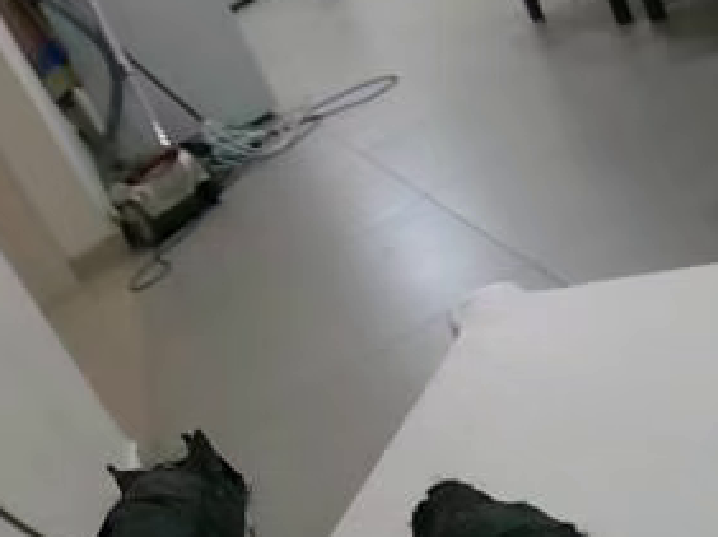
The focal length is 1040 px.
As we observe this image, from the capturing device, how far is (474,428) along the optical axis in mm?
522

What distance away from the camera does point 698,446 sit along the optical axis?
1.426 feet

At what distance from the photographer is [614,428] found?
0.47 meters

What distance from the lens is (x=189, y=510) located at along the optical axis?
0.279 ft
